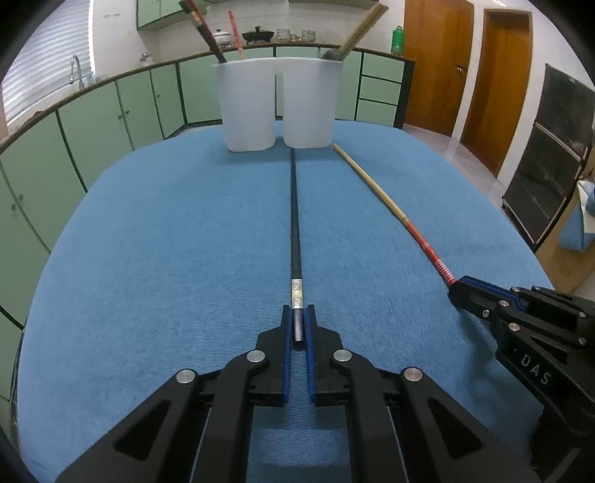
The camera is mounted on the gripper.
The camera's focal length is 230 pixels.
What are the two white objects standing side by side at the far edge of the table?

White cups holding sticks

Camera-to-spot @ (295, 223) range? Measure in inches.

6.9 inches.

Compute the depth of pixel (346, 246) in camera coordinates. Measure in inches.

6.4 inches.

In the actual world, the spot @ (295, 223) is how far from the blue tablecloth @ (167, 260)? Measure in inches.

4.0 inches.

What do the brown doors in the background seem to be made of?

Wood

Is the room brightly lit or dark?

Brightly lit

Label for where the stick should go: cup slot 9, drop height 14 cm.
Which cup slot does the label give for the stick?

The label gives cup slot 9.

